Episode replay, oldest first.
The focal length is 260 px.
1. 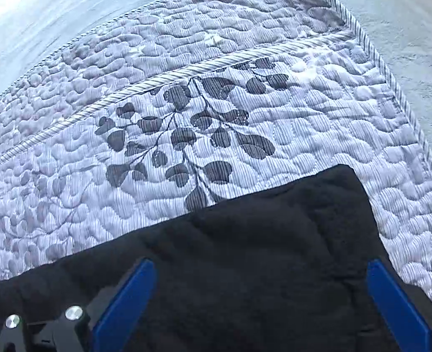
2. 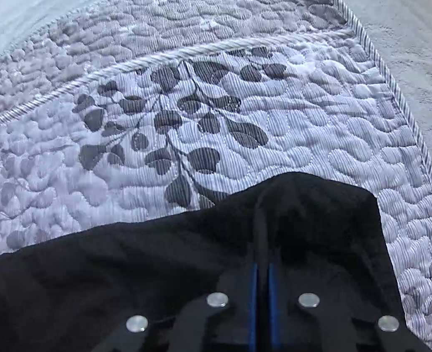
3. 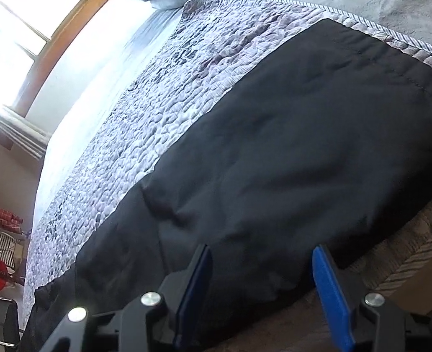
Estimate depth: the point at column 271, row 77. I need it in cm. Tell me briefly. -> Somewhere near 21.5 centimeters.
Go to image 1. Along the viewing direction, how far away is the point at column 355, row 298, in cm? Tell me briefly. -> Depth: 12.8 centimeters.
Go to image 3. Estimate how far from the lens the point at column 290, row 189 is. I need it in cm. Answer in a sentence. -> It's about 15.6 centimeters away.
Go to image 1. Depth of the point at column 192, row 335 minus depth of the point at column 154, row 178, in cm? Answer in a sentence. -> Depth difference is -6.6 centimeters.
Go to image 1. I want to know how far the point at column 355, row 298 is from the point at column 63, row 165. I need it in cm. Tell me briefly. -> Looks like 28.2 centimeters.
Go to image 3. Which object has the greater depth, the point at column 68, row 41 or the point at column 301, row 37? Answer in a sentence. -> The farther one is the point at column 68, row 41.
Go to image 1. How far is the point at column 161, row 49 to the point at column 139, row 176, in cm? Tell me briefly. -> Around 14.6 centimeters.
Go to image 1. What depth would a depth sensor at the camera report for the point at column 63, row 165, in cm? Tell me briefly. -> Close to 23.6 centimeters.
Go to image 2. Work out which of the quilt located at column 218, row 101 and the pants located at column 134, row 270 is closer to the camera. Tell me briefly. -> Looks like the pants.
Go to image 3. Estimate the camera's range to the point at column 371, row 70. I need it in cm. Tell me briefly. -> Close to 14.6 centimeters.
